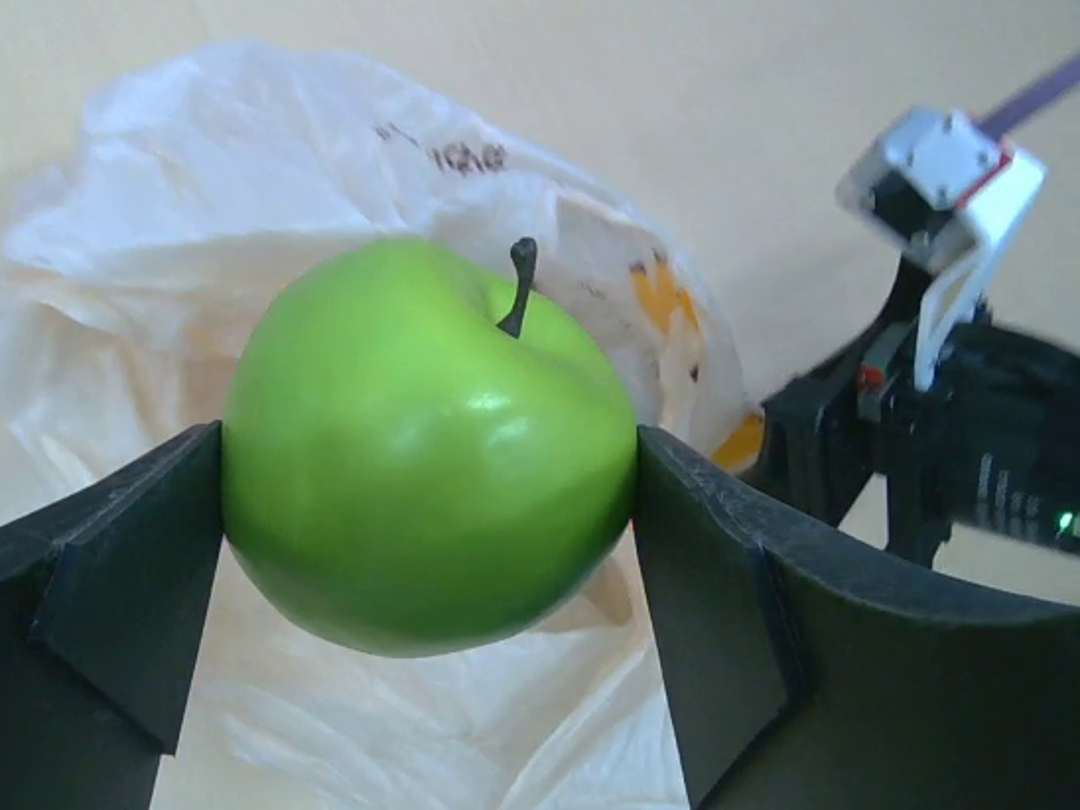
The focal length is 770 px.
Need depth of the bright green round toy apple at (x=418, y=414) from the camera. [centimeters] 11.4 cm
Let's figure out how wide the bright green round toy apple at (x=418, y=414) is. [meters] 0.070 m
